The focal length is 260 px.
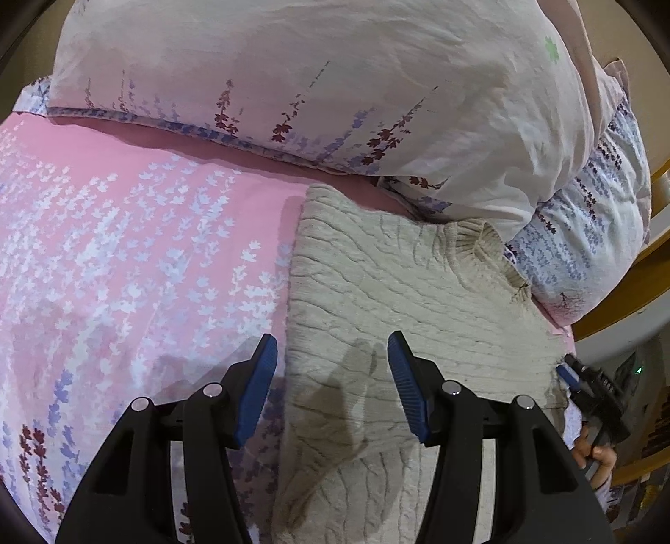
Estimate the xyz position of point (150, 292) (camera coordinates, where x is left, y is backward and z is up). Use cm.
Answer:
(8.8, -10.2, -1.0)

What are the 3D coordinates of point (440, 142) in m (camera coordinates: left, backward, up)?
(-0.068, -0.144, 0.084)

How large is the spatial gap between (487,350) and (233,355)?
212 mm

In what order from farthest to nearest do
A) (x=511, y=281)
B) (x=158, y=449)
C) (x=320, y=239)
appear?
(x=511, y=281) → (x=320, y=239) → (x=158, y=449)

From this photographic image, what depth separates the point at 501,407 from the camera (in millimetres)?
67

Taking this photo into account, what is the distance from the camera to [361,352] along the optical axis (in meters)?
0.14

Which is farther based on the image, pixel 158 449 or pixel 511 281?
pixel 511 281

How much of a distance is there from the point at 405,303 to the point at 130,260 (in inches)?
6.56

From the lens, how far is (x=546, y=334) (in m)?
0.32

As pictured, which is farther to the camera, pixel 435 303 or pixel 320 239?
pixel 435 303

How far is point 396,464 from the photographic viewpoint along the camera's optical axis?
4.48 inches

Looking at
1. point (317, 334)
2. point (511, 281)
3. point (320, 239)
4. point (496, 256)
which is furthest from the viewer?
point (511, 281)

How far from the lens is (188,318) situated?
108 mm

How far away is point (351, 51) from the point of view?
95 mm

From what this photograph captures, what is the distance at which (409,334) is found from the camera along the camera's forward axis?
0.16 meters

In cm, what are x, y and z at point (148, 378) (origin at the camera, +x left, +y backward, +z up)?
(8.2, -8.6, -4.7)

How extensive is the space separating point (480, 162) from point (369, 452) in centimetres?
19.3

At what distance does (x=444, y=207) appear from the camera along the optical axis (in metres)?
0.20

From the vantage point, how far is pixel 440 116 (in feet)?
0.42

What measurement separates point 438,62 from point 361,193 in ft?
0.40

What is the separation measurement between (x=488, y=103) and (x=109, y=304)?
23.3 centimetres

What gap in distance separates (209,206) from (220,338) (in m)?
0.08

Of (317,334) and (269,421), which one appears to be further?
(317,334)
